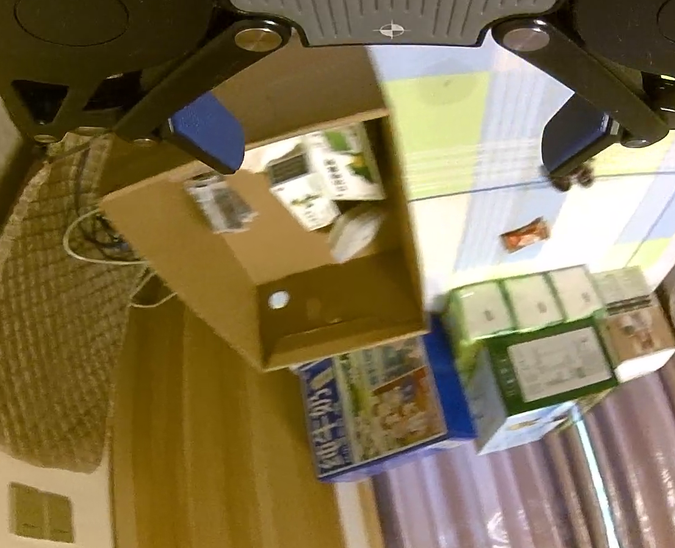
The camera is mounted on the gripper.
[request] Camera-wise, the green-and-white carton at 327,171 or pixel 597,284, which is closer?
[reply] the green-and-white carton at 327,171
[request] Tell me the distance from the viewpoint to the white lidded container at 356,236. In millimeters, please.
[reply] 495 millimetres
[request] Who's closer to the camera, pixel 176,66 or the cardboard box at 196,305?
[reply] pixel 176,66
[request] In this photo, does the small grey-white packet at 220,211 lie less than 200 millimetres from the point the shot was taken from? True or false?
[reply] false
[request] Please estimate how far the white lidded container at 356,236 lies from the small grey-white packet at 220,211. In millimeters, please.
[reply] 148 millimetres
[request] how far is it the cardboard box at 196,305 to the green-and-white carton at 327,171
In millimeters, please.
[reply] 177 millimetres
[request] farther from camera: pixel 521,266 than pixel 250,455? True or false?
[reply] false
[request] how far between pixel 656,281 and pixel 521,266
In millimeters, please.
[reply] 397 millimetres
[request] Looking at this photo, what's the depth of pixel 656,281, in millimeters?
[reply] 800 millimetres
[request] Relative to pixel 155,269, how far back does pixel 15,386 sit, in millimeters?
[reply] 225 millimetres
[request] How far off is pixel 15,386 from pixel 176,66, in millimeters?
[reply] 741 millimetres
